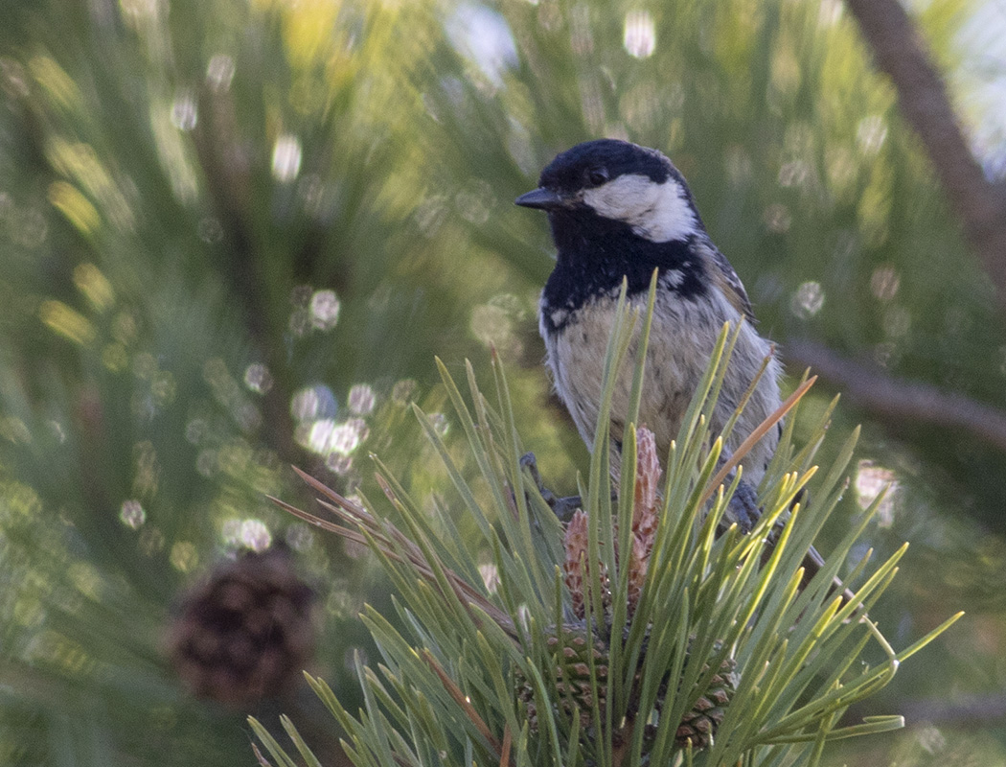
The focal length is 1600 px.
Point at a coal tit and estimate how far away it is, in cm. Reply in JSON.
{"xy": [690, 299], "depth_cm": 29.1}
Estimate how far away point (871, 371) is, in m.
0.27
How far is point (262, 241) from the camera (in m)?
0.24
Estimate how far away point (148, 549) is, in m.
0.22
